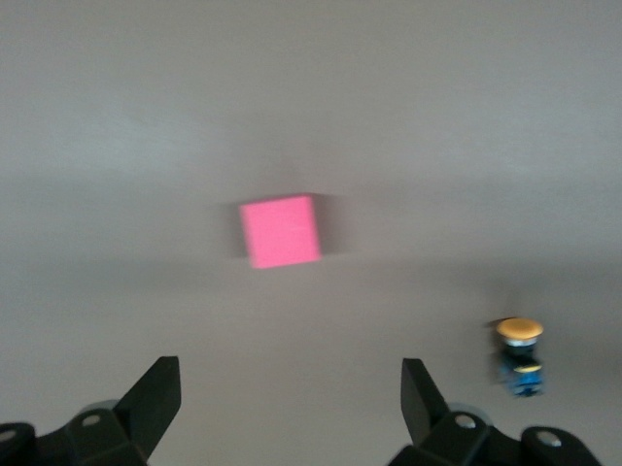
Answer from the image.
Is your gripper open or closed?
The gripper is open.
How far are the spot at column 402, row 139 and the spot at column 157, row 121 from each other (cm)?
24.6 centimetres
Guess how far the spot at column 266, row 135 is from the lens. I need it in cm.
37.7 centimetres
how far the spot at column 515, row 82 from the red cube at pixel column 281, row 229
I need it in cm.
27.3 centimetres
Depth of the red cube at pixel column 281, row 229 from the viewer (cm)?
33.5 centimetres
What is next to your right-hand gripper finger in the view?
A small blue toy-like object with an orange-yellow top is next to it.
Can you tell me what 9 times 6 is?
54
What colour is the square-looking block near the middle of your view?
The block is bright pink.
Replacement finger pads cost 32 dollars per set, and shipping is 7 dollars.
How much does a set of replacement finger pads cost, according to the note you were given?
32 dollars
